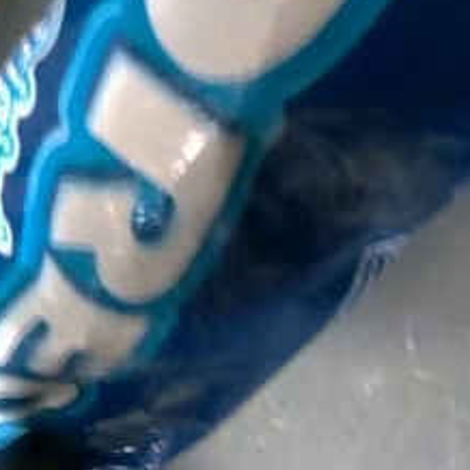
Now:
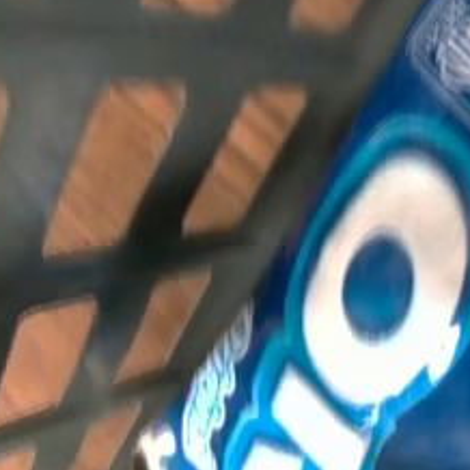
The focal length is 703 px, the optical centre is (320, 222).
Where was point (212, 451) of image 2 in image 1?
[4, 208]
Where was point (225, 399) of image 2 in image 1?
[19, 125]
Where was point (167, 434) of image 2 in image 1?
out of view
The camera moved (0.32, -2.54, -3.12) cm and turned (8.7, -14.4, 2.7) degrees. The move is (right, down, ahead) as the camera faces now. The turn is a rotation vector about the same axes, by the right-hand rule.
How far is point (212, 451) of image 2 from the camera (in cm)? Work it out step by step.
Match in image 1: (4, 208)
Lens distortion: small
Corrected for the turn = (4, 208) rotated by (-8.7, 14.4, -2.7) degrees = (199, 323)
Shift in y = 323 - 451 = -128 px
Pixels from centre = 323 - 222 = 101 px
Depth = (focal length × move down - pixels from centre × move ahead) / shift = (703 × (-2.54) - 101 × (-3.12)) / (-128) = (-1785.62 - (-315.12)) / (-128) = -1470.5 / (-128) = 11.5 cm
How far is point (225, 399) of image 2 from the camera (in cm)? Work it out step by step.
Match in image 1: (19, 125)
Lens distortion: small
Corrected for the turn = (19, 125) rotated by (-8.7, 14.4, -2.7) degrees = (212, 245)
Shift in y = 245 - 399 = -154 px
Pixels from centre = 245 - 222 = 23 px
Depth = (focal length × move down - pixels from centre × move ahead) / shift = (703 × (-2.54) - 23 × (-3.12)) / (-154) = (-1785.62 - (-71.76)) / (-154) = -1713.86 / (-154) = 11.1 cm
